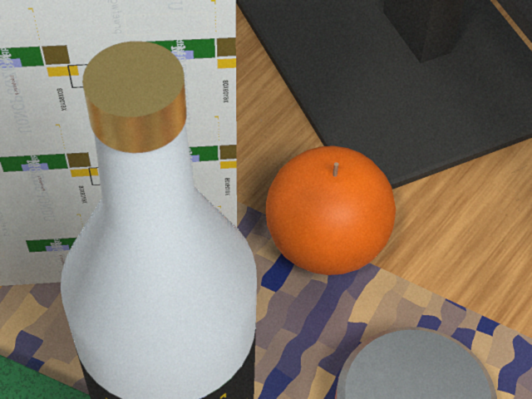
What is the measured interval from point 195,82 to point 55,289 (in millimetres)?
195

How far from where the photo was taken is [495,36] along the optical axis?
0.71 m

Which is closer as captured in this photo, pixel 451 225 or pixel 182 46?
pixel 182 46

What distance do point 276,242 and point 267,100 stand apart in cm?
13.9

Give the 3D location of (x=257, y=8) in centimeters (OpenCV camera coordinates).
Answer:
(-0.6, -13.7, 72.7)

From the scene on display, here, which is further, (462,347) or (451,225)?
(451,225)

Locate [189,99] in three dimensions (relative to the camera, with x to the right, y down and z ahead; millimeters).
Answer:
(-36, -47, 477)

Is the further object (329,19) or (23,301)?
(329,19)

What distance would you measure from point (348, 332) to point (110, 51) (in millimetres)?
324

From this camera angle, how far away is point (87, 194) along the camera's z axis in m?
0.53

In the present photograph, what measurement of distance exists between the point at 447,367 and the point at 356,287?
3.48 inches

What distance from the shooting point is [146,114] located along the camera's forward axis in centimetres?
29.0

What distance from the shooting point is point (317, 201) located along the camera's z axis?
22.05 inches

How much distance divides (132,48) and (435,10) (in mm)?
393

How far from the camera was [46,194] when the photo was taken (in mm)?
530

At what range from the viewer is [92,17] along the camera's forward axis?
0.43m

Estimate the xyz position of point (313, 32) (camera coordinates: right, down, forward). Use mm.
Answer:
(34, -118, 714)

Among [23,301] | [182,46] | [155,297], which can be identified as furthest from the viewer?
[23,301]

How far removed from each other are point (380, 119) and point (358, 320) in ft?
0.48

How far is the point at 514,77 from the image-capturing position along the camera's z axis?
2.275 feet

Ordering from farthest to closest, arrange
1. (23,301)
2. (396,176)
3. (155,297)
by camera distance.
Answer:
(396,176) → (23,301) → (155,297)

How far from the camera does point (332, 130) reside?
663 millimetres

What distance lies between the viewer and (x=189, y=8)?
43.0 cm
